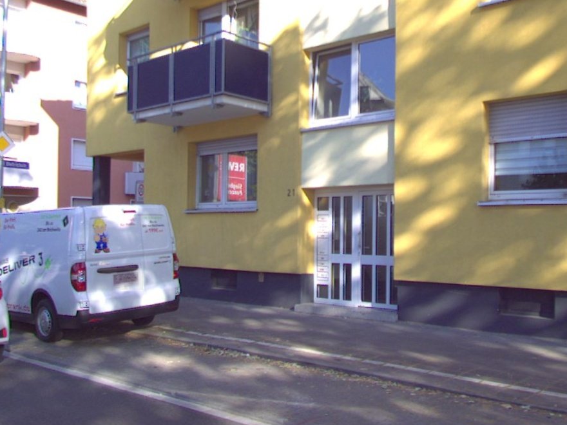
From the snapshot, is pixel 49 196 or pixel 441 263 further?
pixel 49 196

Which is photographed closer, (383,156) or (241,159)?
(383,156)

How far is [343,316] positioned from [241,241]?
2.80m

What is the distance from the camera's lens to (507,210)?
29.0 ft

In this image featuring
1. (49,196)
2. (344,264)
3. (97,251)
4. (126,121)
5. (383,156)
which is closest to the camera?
(97,251)

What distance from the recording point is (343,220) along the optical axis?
447 inches

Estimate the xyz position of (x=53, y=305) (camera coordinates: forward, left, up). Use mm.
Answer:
(8927, 3168, -1248)

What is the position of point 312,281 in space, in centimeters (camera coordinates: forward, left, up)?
(1173, -52, -123)

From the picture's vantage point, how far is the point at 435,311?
9707mm

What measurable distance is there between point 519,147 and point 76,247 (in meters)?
6.29

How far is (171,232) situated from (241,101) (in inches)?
119

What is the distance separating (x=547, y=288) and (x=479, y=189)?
162 centimetres

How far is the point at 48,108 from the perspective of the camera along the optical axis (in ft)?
95.8

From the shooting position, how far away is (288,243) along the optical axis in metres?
11.6

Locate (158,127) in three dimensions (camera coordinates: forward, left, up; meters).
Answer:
(14.38, 2.78, 1.84)

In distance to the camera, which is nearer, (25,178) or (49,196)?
(25,178)

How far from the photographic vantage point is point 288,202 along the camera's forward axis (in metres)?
11.6

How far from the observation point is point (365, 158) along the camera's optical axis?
1060 centimetres

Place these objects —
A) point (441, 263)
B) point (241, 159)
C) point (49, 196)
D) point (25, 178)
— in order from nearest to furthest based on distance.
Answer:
1. point (441, 263)
2. point (241, 159)
3. point (25, 178)
4. point (49, 196)

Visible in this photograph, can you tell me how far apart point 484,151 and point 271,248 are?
4.40 m

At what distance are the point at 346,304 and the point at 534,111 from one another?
14.7 ft

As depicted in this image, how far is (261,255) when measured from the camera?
39.6ft

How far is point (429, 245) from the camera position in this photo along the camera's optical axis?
9611mm
